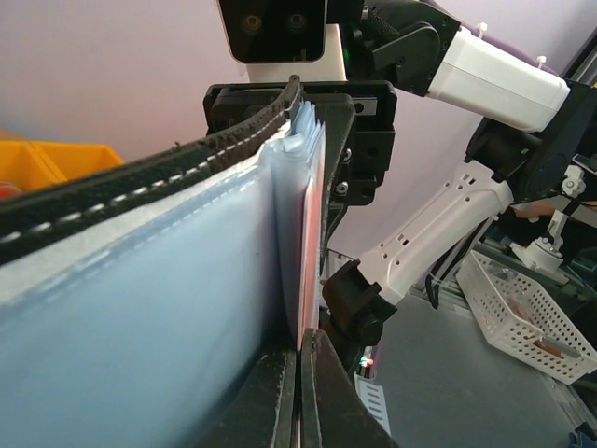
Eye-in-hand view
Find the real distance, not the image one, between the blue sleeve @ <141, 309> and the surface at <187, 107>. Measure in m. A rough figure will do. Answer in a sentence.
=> From the blue sleeve @ <141, 309> to the surface at <187, 107> it is 0.70m.
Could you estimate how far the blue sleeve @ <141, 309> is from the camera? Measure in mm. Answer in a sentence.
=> The depth of the blue sleeve @ <141, 309> is 52mm.
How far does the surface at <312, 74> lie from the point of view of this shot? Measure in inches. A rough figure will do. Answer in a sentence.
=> Measured from the camera, the surface at <312, 74> is 7in away.
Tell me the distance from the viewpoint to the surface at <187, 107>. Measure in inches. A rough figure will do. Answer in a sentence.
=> The surface at <187, 107> appears at a camera distance of 27in.
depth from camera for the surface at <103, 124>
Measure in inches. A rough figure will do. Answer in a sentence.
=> The range from the camera to the surface at <103, 124> is 28in.
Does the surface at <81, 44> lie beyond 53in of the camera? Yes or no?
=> no
